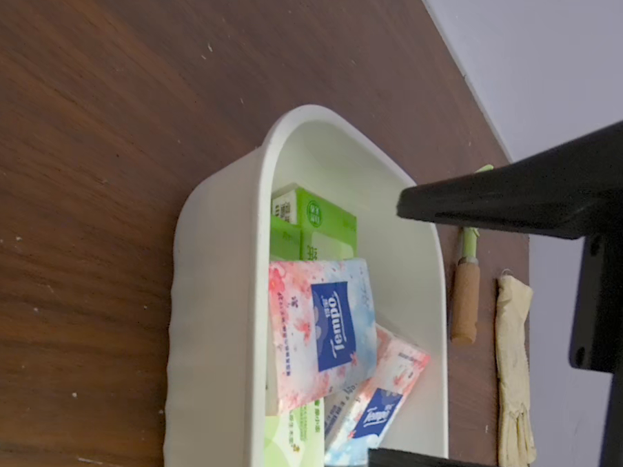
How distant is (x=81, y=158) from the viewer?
0.18 m

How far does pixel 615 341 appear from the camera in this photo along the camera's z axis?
0.580 ft

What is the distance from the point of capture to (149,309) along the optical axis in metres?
0.19

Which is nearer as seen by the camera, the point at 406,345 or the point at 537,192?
the point at 537,192

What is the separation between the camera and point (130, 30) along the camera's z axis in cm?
20.8

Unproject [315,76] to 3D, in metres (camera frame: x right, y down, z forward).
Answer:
(0.000, -0.093, 0.331)

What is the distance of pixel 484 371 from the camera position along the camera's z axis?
1.798ft

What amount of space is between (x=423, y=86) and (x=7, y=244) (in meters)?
0.43

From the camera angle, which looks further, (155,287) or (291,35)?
(291,35)

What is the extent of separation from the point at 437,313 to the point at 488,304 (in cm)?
34.2

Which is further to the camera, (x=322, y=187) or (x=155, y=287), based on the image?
(x=322, y=187)

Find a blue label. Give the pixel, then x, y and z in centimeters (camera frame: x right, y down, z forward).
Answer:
(320,324), at (0.3, 3.6, 18.8)

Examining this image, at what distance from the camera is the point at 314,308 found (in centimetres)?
18.7

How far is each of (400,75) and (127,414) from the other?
1.221 feet

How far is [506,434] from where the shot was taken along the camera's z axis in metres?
0.56

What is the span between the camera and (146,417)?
0.577 feet

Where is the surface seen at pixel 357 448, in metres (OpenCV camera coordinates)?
(0.025, 0.110, 0.241)

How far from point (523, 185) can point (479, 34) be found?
465 mm
